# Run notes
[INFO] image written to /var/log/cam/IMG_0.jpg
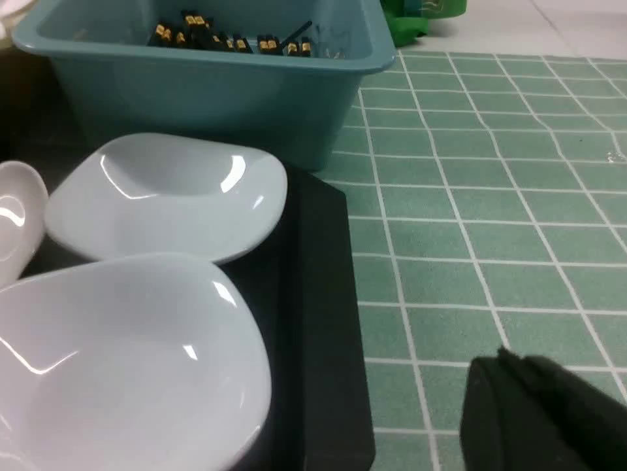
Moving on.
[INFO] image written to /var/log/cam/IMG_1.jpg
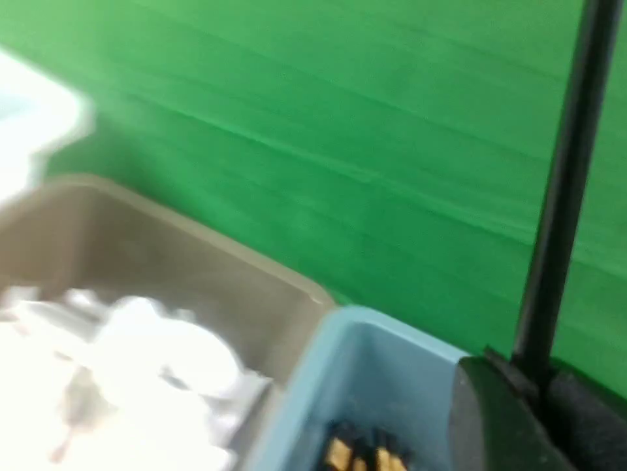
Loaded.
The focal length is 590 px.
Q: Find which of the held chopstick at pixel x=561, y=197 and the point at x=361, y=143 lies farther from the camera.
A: The point at x=361, y=143
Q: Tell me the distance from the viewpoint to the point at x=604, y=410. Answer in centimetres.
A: 9.1 centimetres
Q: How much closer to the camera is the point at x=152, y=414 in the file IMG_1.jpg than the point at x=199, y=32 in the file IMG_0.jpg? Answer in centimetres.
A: 24.0 centimetres
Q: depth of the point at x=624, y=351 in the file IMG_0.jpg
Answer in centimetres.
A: 29.9 centimetres
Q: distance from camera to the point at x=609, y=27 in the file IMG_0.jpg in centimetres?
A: 75.3 centimetres
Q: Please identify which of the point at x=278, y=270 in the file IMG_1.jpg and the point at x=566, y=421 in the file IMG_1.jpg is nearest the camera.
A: The point at x=566, y=421 in the file IMG_1.jpg
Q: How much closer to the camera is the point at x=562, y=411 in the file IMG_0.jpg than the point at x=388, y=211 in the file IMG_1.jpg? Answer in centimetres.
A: 25.7 centimetres
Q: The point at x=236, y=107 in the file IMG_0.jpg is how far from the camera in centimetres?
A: 37.8 centimetres
